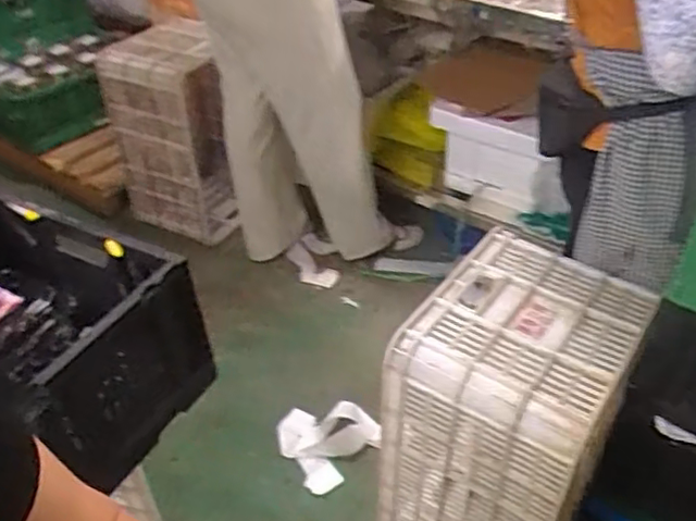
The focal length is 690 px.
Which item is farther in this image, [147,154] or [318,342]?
[147,154]

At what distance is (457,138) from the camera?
215.5 cm

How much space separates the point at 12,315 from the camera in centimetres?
106.7

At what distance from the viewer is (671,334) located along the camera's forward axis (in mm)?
1004

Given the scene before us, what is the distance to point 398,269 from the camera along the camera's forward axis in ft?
7.595

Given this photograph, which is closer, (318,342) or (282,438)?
(282,438)

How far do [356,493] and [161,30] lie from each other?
6.535 feet

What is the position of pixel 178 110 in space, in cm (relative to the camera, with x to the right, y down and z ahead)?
(-53.7, -47.7, 218.9)

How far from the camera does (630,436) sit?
113.0cm

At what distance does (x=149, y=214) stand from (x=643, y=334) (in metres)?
1.920

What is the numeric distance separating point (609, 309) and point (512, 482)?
32.5 cm

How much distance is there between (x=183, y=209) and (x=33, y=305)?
143.9 centimetres

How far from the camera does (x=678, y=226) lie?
1.125 meters

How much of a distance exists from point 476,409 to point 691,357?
0.317 meters

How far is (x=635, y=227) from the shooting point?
1.169 meters

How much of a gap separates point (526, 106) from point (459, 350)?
42.06 inches

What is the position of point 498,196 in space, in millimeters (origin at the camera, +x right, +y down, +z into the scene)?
(467, -199, 2137)

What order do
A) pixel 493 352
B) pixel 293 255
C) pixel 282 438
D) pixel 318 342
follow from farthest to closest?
pixel 293 255, pixel 318 342, pixel 282 438, pixel 493 352

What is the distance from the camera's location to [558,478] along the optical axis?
1014 millimetres

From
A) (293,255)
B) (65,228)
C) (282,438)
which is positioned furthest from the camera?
(293,255)

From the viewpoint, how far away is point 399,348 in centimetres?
110.1

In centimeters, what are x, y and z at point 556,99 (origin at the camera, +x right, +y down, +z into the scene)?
(36.6, -28.3, 121.1)
